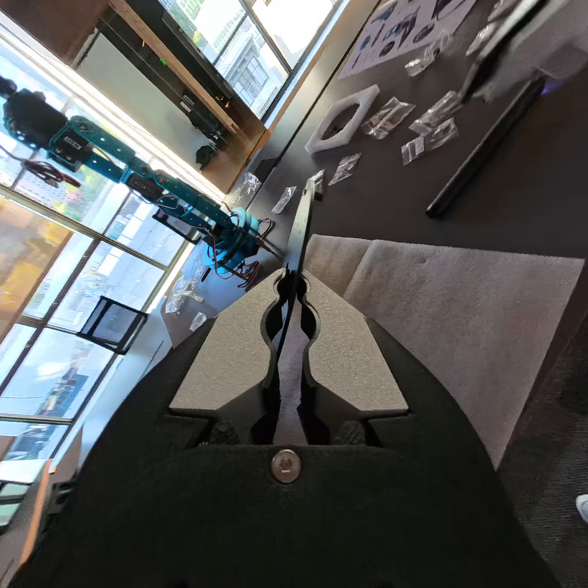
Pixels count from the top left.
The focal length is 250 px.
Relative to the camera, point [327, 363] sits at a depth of 0.08 meters.
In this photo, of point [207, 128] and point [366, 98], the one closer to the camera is point [366, 98].
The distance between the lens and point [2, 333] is 2.66 meters.
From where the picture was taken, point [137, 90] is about 2.26 meters away.
